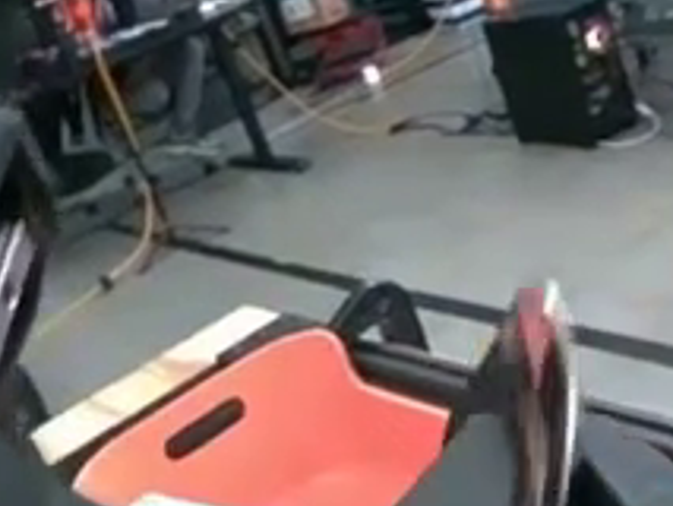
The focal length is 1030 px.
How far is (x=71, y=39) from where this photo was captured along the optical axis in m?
4.019

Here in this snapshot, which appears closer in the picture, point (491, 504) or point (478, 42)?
point (491, 504)

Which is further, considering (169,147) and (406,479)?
(169,147)

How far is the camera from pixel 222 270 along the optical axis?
369.3 centimetres

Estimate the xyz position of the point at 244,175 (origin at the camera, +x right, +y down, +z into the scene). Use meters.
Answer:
(-0.401, -0.354, 4.855)

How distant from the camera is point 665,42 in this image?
389.8 centimetres

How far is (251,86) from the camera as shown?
5226 millimetres

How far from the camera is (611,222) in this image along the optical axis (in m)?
2.904

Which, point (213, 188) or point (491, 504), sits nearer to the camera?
point (491, 504)

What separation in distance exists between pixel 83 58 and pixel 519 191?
177.8 cm

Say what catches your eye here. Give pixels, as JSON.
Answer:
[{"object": "shiny bowl", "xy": [541, 381]}]

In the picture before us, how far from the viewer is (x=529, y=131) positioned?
148.83 inches

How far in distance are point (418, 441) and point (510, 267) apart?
244.5 centimetres

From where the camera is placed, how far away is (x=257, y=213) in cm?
425.4

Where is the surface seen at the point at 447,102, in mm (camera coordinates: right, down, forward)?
(518, -680, 4675)

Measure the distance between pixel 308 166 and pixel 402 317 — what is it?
4003 mm

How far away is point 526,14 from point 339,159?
1223mm

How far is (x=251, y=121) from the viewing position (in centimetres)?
485.0
